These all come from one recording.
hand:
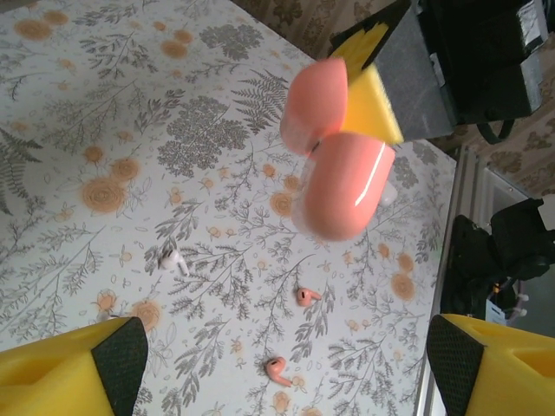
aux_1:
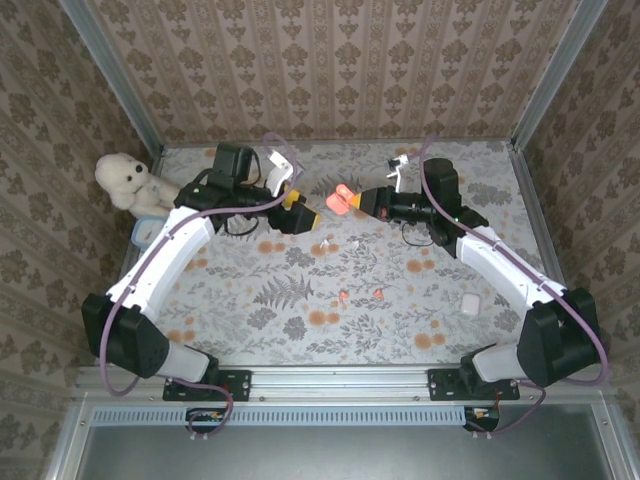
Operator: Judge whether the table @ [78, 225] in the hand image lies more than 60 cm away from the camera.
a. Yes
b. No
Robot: b.
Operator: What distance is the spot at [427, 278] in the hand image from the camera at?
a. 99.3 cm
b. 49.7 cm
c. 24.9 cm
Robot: b.
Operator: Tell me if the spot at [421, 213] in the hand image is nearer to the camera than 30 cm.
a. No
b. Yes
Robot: a.
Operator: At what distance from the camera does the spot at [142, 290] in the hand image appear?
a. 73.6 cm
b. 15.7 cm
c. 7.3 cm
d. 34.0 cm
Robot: d.
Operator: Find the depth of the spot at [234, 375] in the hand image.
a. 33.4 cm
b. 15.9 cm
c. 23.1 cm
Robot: a.
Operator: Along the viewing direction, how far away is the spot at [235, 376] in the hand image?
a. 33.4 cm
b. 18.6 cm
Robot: a.
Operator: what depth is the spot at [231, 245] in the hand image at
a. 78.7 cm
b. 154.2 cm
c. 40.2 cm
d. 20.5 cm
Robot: c.
